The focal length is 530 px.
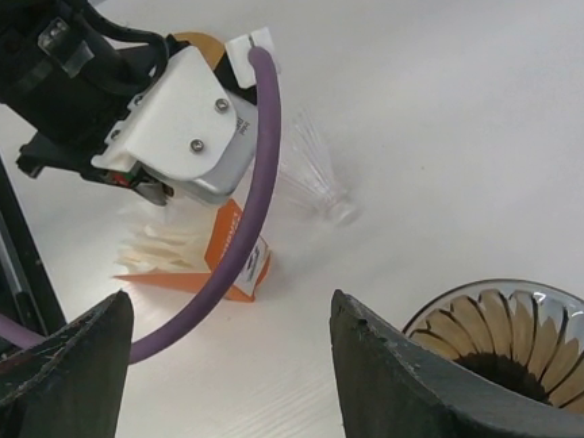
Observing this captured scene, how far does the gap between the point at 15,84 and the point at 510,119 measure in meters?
0.421

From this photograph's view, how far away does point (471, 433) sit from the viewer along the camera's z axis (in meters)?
0.063

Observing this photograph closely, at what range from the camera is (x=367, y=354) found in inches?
4.30

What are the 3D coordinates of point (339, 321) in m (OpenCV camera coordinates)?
(0.012, 0.026, 0.136)

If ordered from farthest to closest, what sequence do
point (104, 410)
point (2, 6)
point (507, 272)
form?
point (507, 272) > point (2, 6) > point (104, 410)

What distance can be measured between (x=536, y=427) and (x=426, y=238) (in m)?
0.410

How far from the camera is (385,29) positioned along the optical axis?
21.88 inches

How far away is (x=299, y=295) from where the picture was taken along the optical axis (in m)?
0.460

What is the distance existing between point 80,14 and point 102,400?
18.6 centimetres

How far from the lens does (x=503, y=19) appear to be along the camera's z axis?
540 millimetres

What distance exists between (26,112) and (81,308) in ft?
0.955

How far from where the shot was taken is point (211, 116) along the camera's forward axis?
0.205 metres

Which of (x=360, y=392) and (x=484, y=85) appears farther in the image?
(x=484, y=85)

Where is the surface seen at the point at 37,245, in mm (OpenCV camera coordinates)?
(-257, 27, 513)

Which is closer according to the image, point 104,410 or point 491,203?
point 104,410

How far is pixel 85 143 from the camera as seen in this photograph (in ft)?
0.797

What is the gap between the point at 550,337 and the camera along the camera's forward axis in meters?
0.259

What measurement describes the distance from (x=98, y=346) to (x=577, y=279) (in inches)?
16.67

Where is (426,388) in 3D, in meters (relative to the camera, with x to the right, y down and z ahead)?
(0.021, 0.027, 0.085)

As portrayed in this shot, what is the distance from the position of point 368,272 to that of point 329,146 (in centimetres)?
12.9

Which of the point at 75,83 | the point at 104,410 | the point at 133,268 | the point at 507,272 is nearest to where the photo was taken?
the point at 104,410

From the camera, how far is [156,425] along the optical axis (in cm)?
43.2
